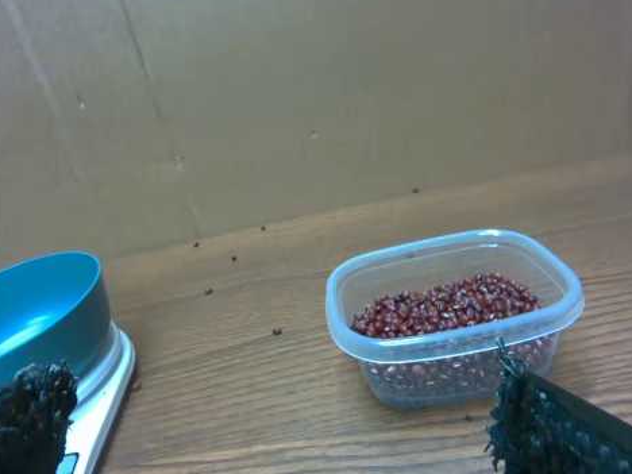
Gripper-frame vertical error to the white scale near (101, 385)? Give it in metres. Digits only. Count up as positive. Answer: -0.194
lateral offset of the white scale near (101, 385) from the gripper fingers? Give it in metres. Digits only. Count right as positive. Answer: -0.155
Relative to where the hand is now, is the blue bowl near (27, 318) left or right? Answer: left
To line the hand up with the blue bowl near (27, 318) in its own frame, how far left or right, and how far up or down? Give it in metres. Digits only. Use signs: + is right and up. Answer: [-0.259, -0.185]
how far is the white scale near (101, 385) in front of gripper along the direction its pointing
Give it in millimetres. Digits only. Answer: 198
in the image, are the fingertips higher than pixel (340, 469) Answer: yes
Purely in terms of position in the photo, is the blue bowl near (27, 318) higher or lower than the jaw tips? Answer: higher
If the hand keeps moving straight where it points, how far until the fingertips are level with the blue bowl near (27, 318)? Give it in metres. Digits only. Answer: 0.278
